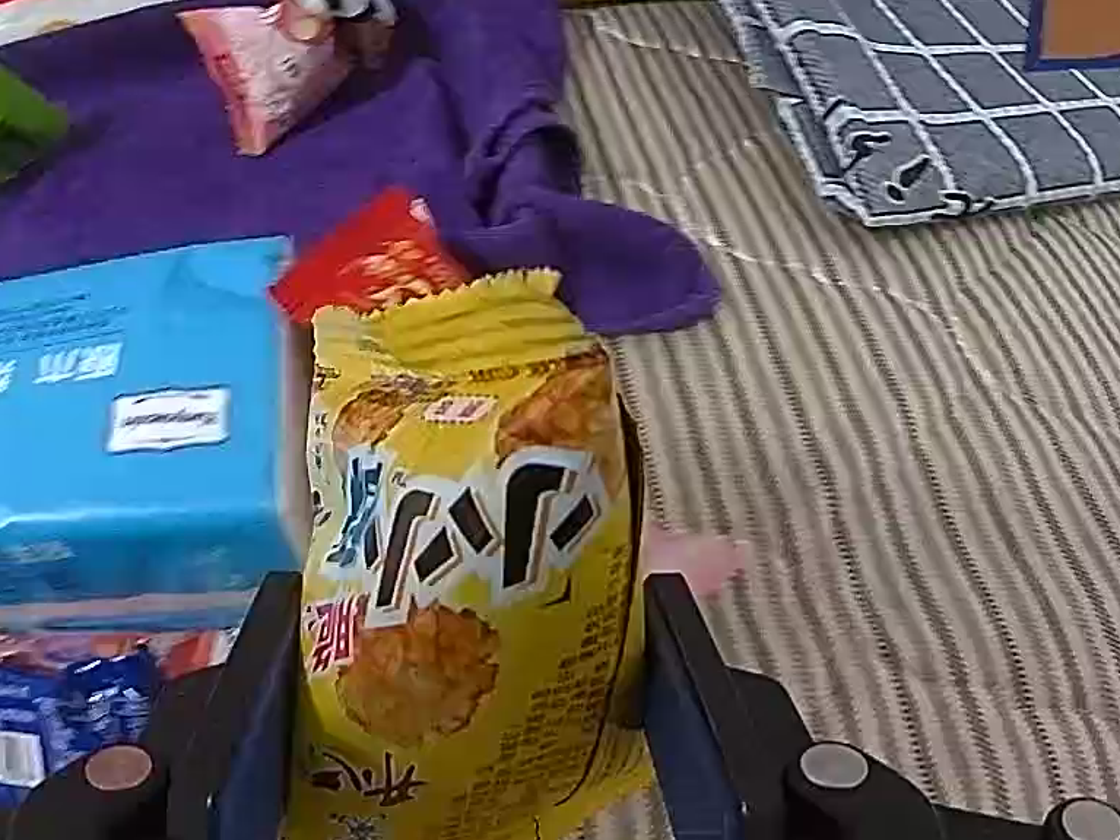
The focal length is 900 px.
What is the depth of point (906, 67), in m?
0.305
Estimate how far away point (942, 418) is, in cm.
23.7
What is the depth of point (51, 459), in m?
0.176
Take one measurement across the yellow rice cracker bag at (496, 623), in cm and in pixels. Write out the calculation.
Physical size ~ 3.8 cm
Edges: (304, 604), (641, 639)
Size in pixels = sqrt((641 - 304)**2 + (639 - 604)**2) = 339 px
